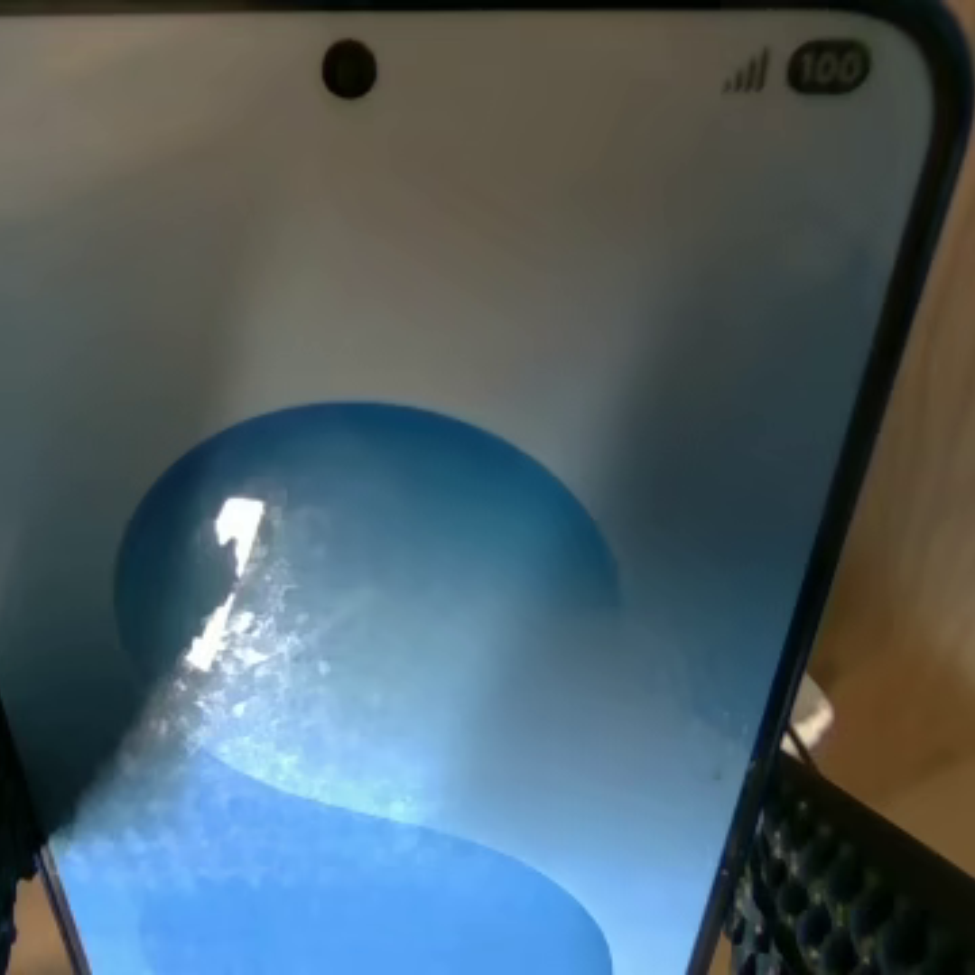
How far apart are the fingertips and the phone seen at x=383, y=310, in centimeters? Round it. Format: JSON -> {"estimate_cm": 6}
